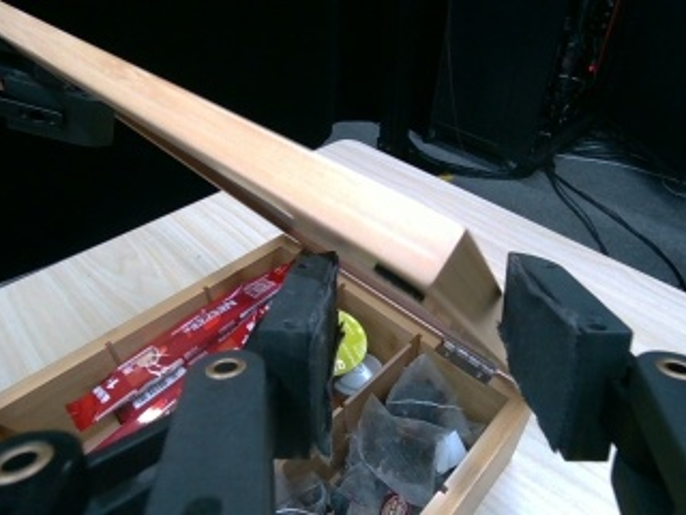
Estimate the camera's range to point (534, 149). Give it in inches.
68 inches.

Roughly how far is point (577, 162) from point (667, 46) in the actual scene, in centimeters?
54 centimeters.

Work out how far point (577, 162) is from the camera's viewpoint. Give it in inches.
77 inches.

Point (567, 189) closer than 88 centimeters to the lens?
No.

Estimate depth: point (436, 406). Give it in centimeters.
27 centimeters.

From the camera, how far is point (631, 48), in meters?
1.73 meters.

